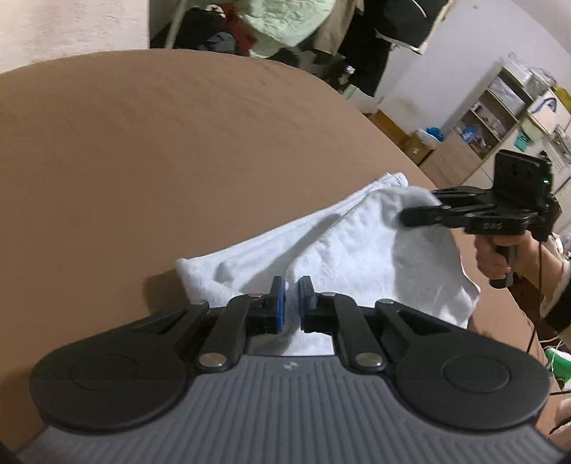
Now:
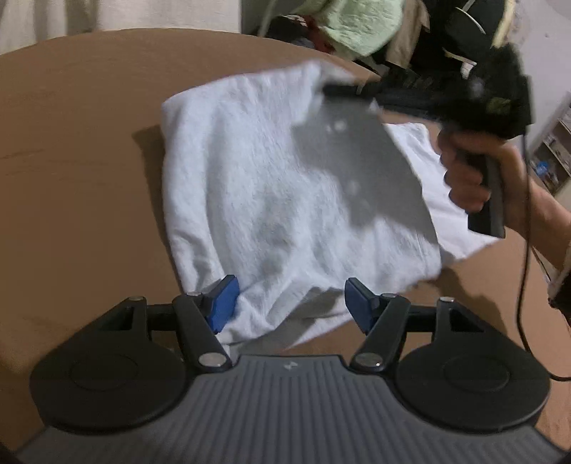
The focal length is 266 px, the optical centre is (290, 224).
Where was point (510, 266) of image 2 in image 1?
[494, 314]
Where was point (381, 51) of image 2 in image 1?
[309, 39]
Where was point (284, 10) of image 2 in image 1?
[201, 1]
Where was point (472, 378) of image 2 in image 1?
on the gripper
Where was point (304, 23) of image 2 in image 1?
[223, 14]
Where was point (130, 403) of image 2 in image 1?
on the gripper
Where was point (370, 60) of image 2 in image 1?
[295, 48]
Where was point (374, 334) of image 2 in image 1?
on the gripper
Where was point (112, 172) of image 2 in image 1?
out of view
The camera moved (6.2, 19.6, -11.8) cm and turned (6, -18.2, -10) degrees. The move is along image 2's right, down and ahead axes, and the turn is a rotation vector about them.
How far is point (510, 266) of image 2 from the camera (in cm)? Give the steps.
Match in image 1: (494, 314)
Lens distortion: too large to triangulate
Depth: about 32.5 cm
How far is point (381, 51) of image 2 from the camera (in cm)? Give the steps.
Match in image 1: (309, 39)
Lens distortion: too large to triangulate
Depth: about 106.4 cm
